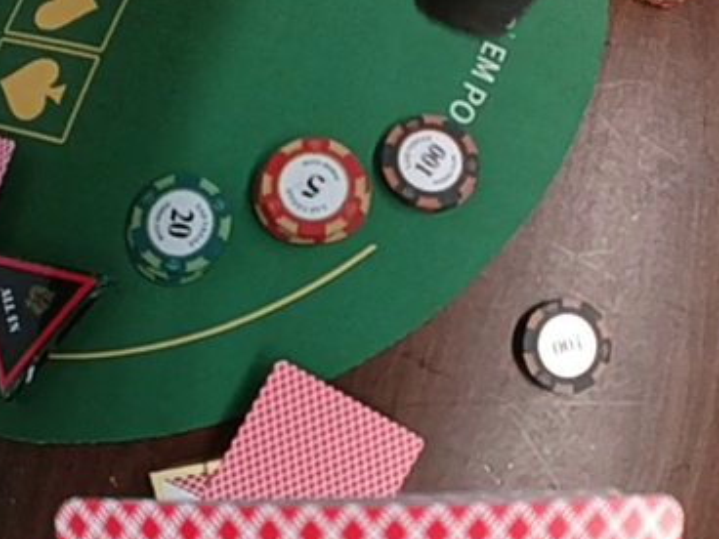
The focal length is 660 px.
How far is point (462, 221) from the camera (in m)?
0.264
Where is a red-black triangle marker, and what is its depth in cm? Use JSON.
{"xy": [28, 301], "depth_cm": 24.3}
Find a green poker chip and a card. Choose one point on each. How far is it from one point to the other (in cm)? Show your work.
Green poker chip: at (180, 221), depth ~ 24.7 cm
Card: at (307, 442), depth ~ 24.3 cm
Gap in the image plane ~ 9.9 cm
Depth gap = 24.7 - 24.3 = 0.4 cm
Straight-line distance = sqrt(gap in the image plane**2 + depth gap**2) = sqrt(9.9**2 + 0.4**2) = 9.9 cm
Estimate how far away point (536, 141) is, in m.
0.266
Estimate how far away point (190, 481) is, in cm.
24.2
